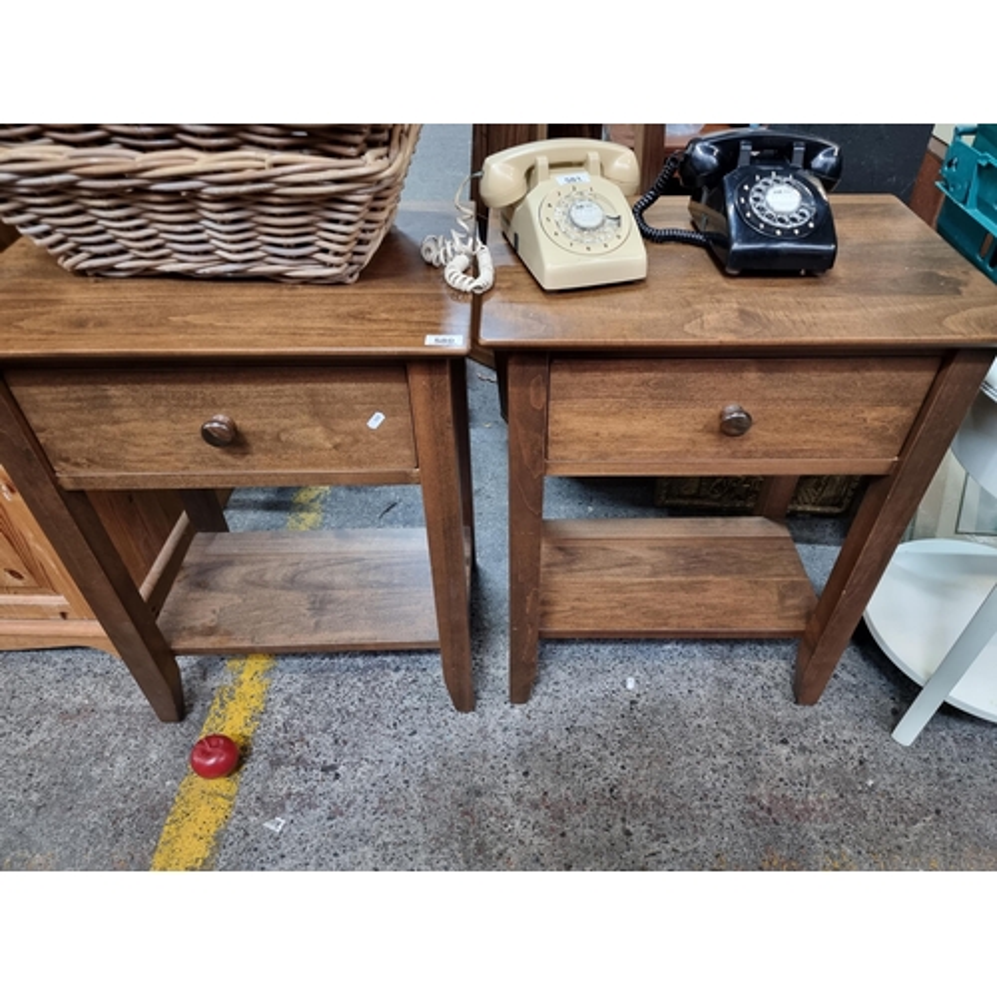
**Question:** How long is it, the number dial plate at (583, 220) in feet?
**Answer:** 0.4 feet

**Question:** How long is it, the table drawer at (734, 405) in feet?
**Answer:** 1.6 feet

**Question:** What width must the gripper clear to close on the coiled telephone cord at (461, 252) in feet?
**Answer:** 0.3 feet

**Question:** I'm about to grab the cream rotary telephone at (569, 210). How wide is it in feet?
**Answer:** 0.7 feet

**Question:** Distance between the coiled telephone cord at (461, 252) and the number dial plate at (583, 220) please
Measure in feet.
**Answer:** 0.6 feet

